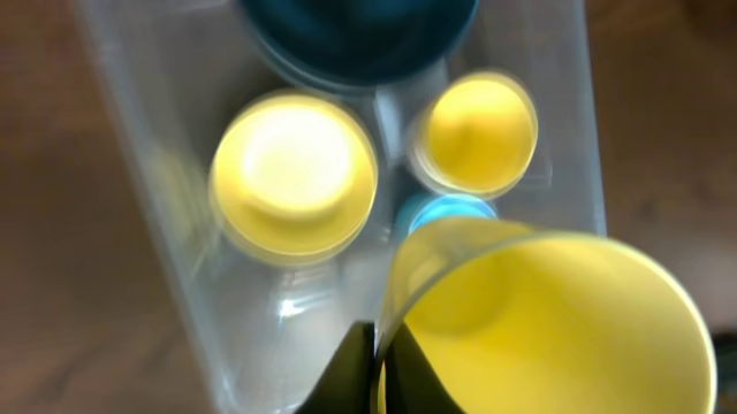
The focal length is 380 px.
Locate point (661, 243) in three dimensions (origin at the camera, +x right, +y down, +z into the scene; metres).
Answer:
(0.344, 0.042, 0.439)

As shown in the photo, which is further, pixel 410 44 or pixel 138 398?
pixel 138 398

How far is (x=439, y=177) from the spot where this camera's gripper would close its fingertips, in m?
0.18

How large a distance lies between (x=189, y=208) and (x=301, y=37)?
17.9 cm

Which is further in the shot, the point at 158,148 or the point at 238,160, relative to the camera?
the point at 158,148

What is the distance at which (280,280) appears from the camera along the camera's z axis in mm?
363

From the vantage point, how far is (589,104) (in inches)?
15.33

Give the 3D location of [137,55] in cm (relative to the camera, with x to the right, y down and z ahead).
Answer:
(-19.5, -12.7, 30.8)

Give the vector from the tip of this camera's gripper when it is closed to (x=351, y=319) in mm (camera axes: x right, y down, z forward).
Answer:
(-20, 81, 288)

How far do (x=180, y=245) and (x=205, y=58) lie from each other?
168 millimetres

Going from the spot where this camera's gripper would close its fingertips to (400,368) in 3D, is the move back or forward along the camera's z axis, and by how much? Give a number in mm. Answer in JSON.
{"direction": "back", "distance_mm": 26}

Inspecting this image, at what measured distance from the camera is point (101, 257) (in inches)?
13.02

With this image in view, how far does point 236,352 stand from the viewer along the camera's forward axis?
368 millimetres

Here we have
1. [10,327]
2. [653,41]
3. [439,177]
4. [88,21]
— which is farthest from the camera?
[653,41]

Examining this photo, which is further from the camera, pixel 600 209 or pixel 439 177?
pixel 600 209

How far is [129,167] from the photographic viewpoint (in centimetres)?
32.2

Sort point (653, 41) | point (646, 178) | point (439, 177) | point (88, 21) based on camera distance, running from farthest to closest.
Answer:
point (646, 178) → point (653, 41) → point (88, 21) → point (439, 177)

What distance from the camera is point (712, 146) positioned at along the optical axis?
427 millimetres

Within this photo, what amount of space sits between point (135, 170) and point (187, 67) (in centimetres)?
10.0

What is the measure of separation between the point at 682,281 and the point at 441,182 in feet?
1.32

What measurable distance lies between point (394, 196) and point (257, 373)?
0.740 ft

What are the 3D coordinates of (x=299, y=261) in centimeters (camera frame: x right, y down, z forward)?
(-6.9, 5.2, 36.1)

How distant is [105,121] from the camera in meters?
0.31

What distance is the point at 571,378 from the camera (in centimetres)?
12.7

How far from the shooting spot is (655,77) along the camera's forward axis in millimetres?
399

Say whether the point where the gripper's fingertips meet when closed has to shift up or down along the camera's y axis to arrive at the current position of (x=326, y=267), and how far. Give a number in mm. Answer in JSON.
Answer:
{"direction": "down", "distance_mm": 25}

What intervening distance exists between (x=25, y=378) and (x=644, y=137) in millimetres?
662
